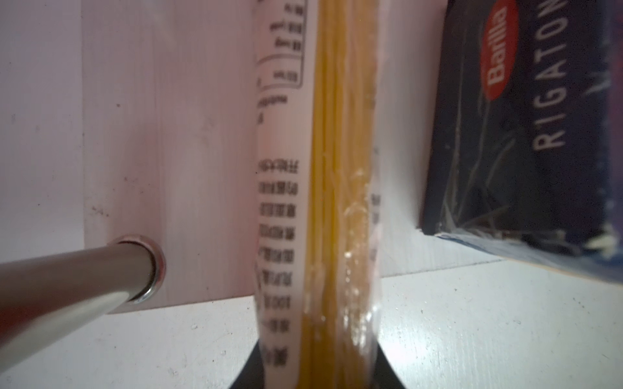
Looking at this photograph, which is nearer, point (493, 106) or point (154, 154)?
point (493, 106)

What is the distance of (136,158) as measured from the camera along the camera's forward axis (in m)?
0.111

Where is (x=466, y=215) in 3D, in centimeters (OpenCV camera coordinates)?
(6.2, 0.9, 8.8)

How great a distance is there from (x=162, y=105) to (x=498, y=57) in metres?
0.153

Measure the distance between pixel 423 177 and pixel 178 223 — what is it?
135 millimetres

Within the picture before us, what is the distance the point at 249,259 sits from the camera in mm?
113

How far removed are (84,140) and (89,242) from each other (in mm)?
48

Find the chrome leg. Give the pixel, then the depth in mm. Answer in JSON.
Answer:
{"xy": [84, 272], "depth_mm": 75}

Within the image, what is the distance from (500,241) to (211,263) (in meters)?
0.122

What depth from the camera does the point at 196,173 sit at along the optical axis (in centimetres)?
11.3

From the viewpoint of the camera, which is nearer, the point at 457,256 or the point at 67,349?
the point at 457,256

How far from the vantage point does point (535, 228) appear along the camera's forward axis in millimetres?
62

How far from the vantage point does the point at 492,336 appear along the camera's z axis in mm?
192

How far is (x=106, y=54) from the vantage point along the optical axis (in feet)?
0.371

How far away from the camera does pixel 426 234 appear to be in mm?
121

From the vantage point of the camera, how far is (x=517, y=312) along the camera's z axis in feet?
0.645

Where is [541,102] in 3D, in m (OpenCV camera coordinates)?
(0.069, -0.025, 0.066)

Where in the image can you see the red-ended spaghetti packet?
[316, 184]
